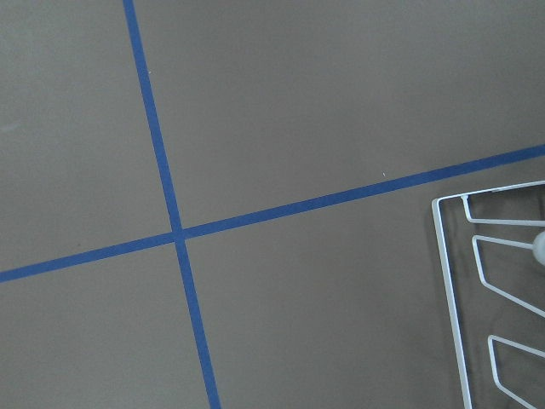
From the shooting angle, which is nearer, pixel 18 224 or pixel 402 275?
pixel 402 275

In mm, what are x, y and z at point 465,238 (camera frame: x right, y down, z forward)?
(176, 29, 360)

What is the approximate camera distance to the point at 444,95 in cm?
36.6

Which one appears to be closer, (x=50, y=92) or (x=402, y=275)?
(x=402, y=275)

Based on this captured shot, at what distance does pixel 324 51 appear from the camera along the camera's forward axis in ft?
1.228

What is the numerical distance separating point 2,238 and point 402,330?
0.394 metres

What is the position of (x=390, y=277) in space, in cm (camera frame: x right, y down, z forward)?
(10.8, 6.5, 36.3)

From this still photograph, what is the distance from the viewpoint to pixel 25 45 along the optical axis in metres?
0.393

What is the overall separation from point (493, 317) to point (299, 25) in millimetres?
324

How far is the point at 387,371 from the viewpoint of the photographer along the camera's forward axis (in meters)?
0.361

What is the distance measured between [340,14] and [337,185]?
162mm

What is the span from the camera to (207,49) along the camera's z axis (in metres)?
0.381

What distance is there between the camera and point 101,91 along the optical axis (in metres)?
0.387

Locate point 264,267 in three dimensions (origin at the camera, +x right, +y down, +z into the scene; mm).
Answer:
(-8, 58, 371)

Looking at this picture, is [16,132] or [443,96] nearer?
[443,96]

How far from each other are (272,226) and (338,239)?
0.062 metres

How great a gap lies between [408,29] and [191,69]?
209 mm

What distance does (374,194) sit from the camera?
367 millimetres

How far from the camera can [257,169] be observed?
37.4 centimetres

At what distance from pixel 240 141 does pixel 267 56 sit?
8.5 centimetres

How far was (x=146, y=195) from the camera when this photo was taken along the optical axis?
0.380m
